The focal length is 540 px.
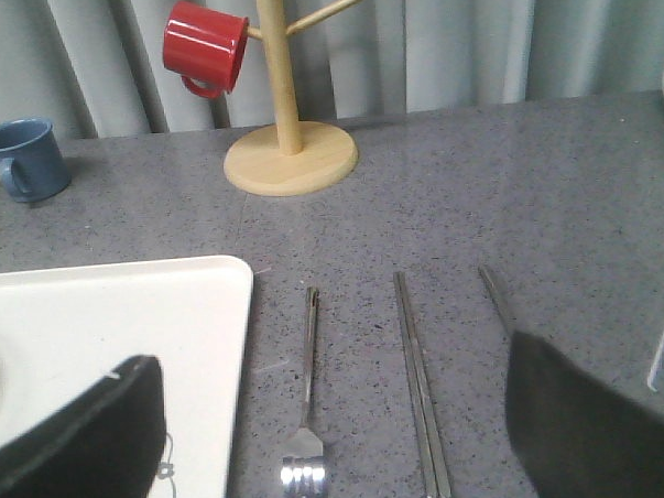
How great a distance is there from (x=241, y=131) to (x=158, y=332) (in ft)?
1.095

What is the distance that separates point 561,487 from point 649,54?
0.712 meters

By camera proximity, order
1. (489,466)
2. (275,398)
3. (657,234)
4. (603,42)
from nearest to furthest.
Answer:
(489,466)
(275,398)
(657,234)
(603,42)

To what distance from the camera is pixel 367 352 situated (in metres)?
0.386

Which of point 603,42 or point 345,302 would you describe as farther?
point 603,42

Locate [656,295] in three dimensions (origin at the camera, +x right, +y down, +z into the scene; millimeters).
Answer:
(239, 34, 405)

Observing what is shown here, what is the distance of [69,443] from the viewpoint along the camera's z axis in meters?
0.081

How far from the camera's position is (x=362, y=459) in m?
0.323

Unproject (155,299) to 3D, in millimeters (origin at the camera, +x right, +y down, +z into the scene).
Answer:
(-144, 41, 443)

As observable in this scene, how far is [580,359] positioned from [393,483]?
6.05 inches

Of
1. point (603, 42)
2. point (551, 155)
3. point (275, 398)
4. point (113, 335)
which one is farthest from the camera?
point (603, 42)

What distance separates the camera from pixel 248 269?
446 millimetres

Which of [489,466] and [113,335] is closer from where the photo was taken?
[489,466]

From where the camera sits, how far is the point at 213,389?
0.370 meters

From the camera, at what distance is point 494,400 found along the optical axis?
347 millimetres

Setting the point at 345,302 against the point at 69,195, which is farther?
the point at 69,195

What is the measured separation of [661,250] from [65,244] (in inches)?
20.59

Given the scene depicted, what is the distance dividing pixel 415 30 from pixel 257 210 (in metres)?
0.288

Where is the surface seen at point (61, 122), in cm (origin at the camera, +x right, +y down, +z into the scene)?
(-34.9, -16.2, 70.0)

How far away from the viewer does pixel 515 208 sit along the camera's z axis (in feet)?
1.650

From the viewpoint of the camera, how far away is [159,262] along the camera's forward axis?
461mm

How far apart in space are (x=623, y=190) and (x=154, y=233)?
0.443m

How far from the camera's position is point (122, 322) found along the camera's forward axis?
425 millimetres
